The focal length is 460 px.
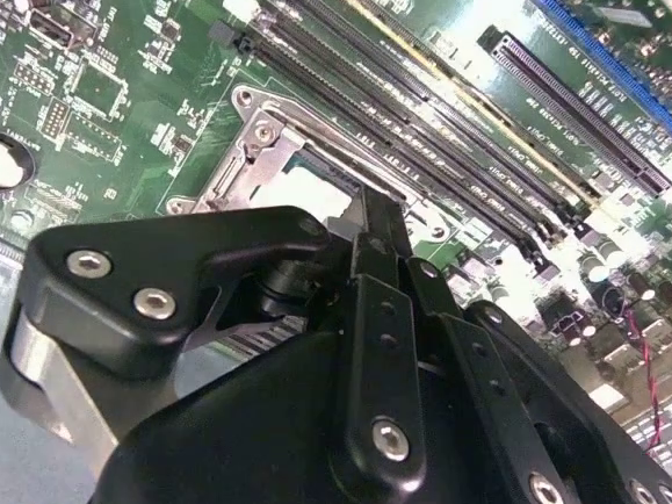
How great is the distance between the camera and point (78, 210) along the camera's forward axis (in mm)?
198

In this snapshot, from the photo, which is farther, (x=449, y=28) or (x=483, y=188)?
(x=483, y=188)

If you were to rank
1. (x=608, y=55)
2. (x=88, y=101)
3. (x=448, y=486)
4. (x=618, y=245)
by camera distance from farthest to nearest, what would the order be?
(x=618, y=245)
(x=88, y=101)
(x=608, y=55)
(x=448, y=486)

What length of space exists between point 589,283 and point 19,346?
21.5 cm

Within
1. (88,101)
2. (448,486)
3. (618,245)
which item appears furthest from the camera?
(618,245)

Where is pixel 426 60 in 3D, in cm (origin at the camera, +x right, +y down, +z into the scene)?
(3.2, -6.7, 15.9)

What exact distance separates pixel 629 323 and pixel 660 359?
0.107 feet

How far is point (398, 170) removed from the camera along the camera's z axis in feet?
0.593

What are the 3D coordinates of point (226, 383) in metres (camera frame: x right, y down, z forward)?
(-0.016, 0.020, 0.070)

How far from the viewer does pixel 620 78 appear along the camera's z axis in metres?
0.155

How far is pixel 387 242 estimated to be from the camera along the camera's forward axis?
129mm

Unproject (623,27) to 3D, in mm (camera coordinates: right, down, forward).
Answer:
(73, -57, 112)

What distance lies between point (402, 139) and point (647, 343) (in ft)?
0.484

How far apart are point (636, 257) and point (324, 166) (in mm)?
145

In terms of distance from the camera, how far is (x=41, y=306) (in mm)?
68

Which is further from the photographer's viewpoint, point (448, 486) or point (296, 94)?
point (296, 94)

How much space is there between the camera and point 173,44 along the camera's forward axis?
160mm

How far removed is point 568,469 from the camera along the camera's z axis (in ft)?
0.293

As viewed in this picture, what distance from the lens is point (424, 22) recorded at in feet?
0.502

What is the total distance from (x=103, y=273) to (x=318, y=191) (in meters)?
0.116

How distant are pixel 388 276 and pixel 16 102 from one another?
16.1 centimetres

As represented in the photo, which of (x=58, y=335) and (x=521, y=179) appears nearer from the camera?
(x=58, y=335)

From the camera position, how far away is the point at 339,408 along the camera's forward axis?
69mm
